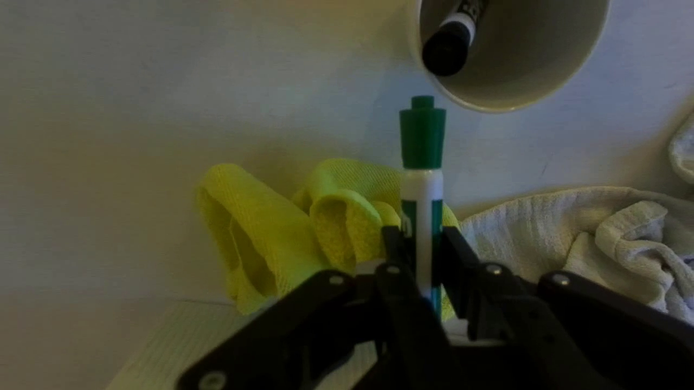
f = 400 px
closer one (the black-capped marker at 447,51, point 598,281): The black-capped marker at 447,51.
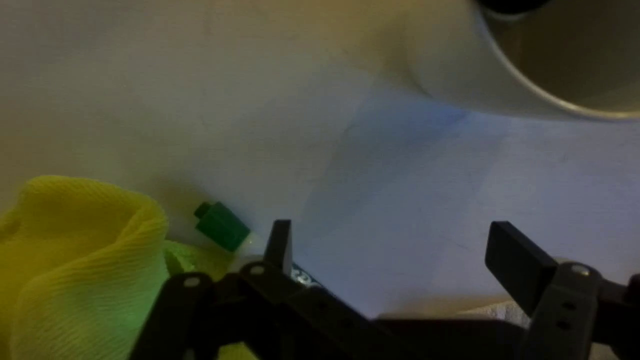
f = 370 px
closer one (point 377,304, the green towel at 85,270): The green towel at 85,270.
